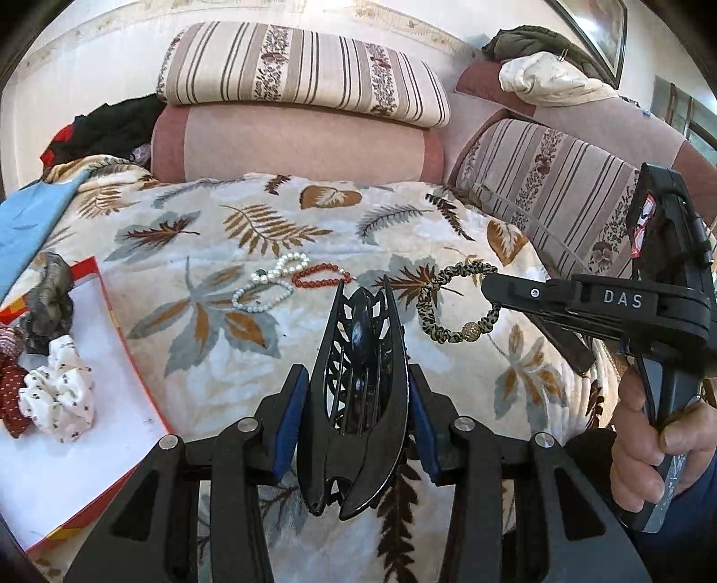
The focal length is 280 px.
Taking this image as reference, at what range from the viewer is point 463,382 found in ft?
0.840

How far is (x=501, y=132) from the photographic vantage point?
0.604 metres

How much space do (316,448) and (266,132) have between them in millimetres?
645

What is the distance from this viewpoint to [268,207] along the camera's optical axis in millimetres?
432

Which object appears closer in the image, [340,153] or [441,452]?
[441,452]

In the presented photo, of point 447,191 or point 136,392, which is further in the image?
point 447,191

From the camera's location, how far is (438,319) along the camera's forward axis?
0.326m

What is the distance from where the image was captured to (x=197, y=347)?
216 mm

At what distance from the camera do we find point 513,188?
0.591 metres

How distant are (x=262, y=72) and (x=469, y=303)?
23.87 inches

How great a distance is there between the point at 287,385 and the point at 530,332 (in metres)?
0.367

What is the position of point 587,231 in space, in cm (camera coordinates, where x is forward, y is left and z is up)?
(41.4, -48.7, 14.5)

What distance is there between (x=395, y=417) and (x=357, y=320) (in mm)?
50

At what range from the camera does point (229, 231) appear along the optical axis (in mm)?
356

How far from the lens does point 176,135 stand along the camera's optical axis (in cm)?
44.4

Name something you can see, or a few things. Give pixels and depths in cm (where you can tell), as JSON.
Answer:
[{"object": "pink bolster", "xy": [291, 143], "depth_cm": 55.6}, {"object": "pearl bracelet", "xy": [269, 288]}, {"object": "leopard-print band", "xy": [429, 310]}, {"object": "red-rimmed white tray", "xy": [129, 359], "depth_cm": 17.5}, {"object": "red bead bracelet", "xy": [320, 275]}, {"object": "blue cloth", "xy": [27, 224]}]

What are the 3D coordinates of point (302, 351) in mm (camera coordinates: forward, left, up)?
(247, 49, -47)

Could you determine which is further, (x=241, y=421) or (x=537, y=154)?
(x=537, y=154)
